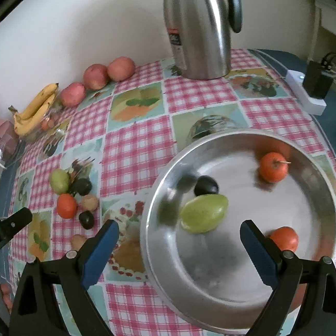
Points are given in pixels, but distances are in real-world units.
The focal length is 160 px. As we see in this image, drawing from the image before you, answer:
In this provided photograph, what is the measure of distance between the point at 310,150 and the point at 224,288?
8.88 inches

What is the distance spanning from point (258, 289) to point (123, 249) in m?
0.17

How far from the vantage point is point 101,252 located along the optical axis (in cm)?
7.9

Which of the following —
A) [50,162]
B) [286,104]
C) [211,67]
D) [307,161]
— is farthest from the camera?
[50,162]

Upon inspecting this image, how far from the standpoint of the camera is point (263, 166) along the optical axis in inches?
6.18

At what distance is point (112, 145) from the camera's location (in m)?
0.26

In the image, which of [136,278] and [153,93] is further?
[153,93]

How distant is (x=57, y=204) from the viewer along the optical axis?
19.7 cm

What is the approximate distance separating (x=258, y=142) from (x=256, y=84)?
16.7 cm

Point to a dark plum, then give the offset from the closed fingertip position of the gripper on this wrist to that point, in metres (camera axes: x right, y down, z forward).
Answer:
[205,185], offset (0.031, -0.025, 0.040)

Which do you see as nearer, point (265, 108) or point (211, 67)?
point (265, 108)

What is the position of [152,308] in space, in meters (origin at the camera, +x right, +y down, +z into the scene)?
(-0.022, 0.164, 0.132)

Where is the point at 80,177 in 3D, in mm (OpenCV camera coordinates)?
(-152, 14, 246)

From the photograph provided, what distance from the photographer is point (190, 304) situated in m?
0.11

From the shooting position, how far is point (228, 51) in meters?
0.24

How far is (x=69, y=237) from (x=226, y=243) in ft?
0.76

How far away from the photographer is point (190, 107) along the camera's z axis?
0.25 m

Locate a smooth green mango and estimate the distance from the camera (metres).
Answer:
(204, 213), 0.141 metres

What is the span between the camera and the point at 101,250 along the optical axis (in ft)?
0.26
